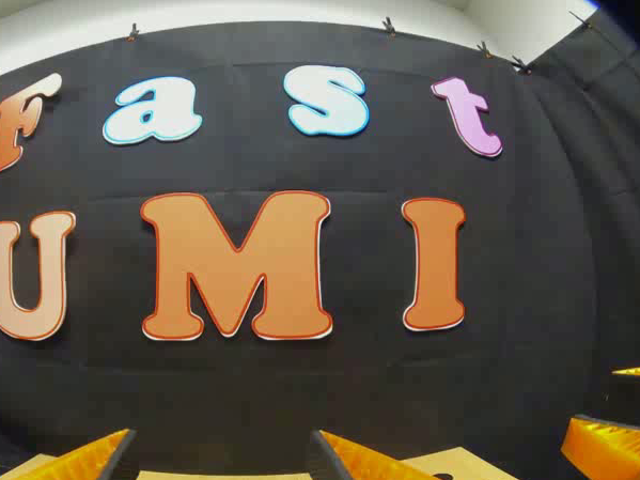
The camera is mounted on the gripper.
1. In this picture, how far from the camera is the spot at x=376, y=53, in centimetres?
It's 92.9cm away.
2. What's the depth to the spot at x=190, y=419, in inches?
That's 24.9in.
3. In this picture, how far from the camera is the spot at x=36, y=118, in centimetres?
Approximately 66.9cm.
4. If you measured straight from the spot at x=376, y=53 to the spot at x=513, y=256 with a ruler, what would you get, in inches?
Close to 30.2in.
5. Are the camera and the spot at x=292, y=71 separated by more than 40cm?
yes
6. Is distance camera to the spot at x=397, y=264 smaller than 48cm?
no
